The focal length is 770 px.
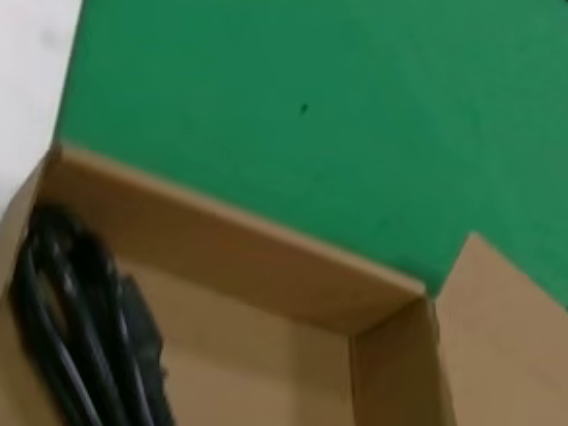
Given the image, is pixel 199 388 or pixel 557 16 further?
pixel 557 16

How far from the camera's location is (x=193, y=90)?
0.39m

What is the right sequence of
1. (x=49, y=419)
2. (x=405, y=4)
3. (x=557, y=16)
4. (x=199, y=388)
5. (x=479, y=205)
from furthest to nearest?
(x=557, y=16), (x=405, y=4), (x=479, y=205), (x=199, y=388), (x=49, y=419)

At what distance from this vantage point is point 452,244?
1.522ft

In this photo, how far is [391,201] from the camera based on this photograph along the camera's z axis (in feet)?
1.47

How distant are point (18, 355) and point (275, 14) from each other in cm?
27.6

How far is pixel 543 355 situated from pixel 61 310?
0.26m

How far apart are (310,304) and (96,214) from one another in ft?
0.36

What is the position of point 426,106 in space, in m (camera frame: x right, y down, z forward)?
(0.096, -0.073, 0.520)

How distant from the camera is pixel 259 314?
35.3 cm

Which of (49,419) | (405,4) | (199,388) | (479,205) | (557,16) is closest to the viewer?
(49,419)

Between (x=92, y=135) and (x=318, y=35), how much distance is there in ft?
0.64

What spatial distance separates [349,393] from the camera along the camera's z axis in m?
0.36

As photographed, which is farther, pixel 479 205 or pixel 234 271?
pixel 479 205

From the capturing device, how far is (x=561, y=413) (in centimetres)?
41.5

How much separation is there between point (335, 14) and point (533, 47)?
0.24 m

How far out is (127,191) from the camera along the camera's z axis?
281 mm

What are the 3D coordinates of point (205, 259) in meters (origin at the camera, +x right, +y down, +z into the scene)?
(-0.033, 0.019, 0.321)

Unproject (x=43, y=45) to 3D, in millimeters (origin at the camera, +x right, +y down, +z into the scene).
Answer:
(-114, -79, 348)

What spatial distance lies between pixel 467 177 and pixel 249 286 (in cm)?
22.3

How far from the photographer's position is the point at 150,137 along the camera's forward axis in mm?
363

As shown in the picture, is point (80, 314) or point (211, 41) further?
point (211, 41)

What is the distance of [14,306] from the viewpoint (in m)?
0.28
